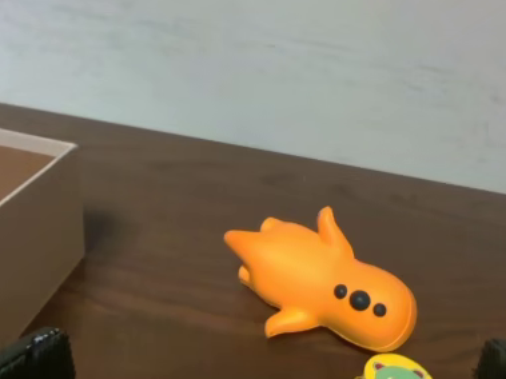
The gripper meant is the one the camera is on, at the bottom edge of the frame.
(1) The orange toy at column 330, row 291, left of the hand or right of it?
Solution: right
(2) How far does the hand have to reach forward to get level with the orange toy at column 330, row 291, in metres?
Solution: 0.180
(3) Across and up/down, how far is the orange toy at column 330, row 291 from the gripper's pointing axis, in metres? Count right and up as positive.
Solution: (0.040, -0.107)
